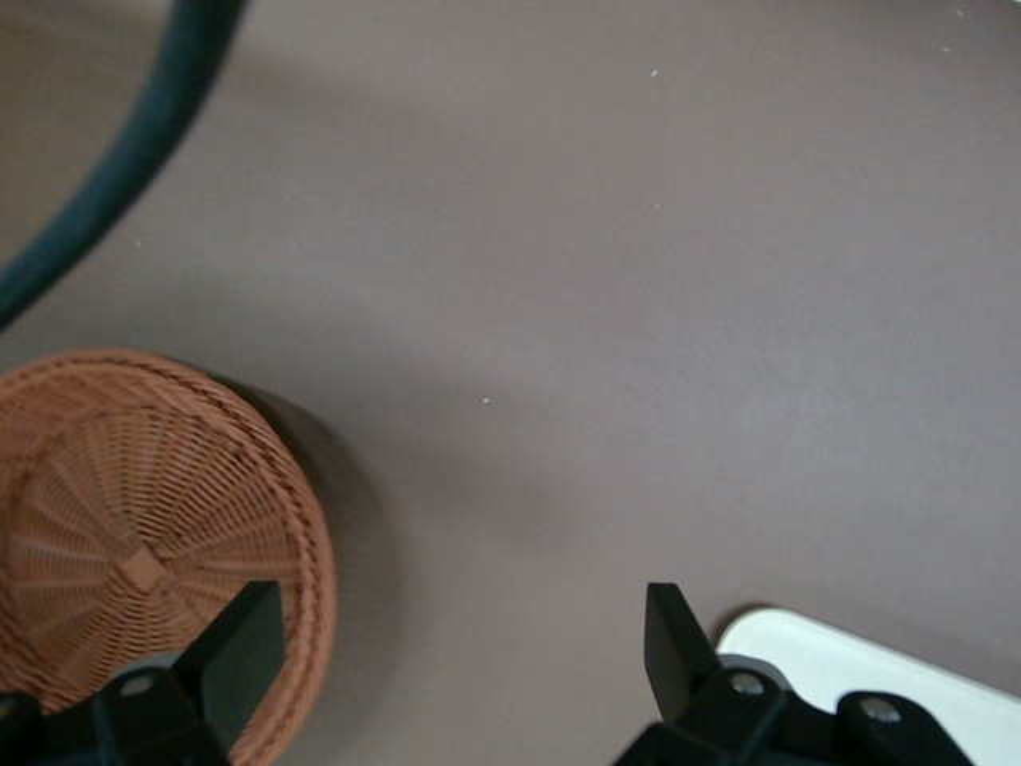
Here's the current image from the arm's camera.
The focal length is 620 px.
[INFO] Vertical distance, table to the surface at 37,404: 4 cm
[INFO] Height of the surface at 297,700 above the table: 5 cm
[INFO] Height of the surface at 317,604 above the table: 6 cm
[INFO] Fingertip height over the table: 25 cm
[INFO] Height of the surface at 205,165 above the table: 0 cm
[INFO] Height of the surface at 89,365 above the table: 6 cm
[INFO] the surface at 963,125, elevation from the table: 0 cm
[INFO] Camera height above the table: 41 cm
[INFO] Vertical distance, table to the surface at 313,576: 6 cm
